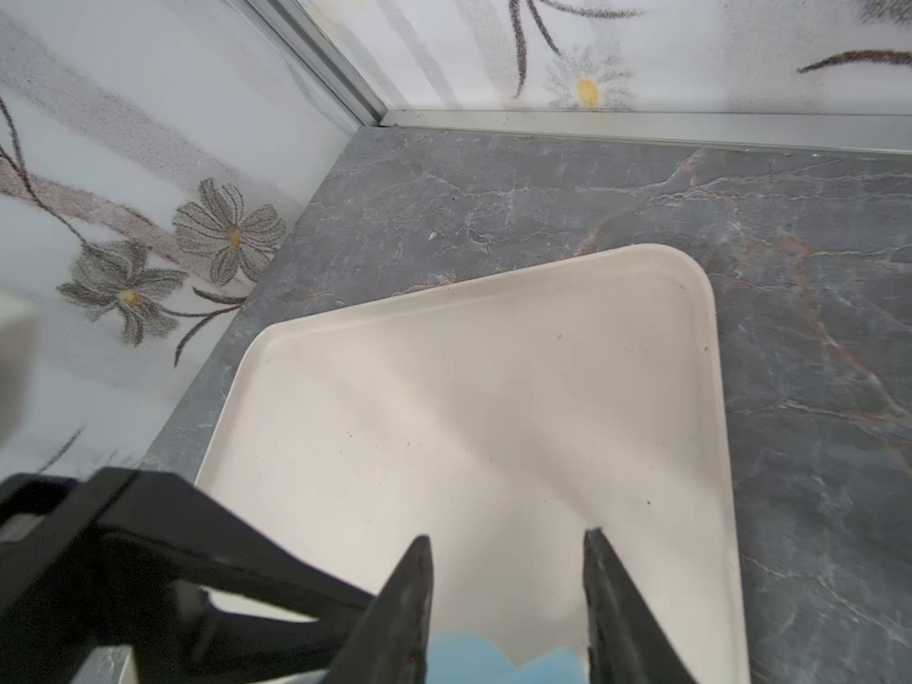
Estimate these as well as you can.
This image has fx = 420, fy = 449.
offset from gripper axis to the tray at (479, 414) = left 0.5in, down 2.4in
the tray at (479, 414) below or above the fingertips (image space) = above
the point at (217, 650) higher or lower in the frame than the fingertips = lower
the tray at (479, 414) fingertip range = 5.5in
